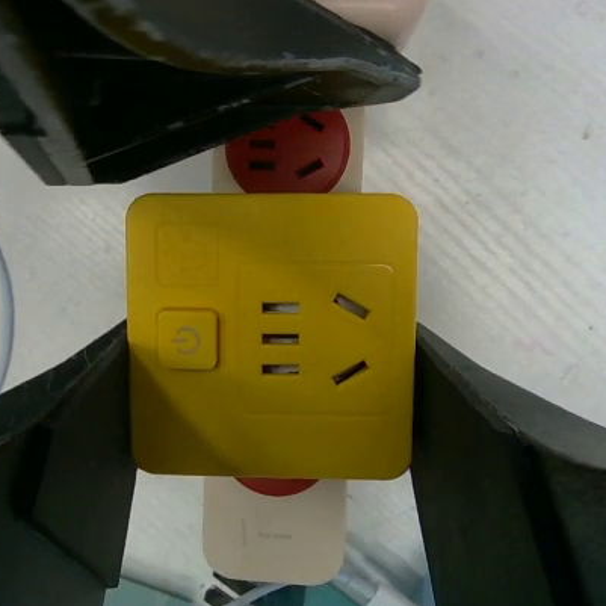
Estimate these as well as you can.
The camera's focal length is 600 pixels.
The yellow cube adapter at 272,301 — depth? about 11.8 centimeters
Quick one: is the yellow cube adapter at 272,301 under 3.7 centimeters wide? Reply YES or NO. NO
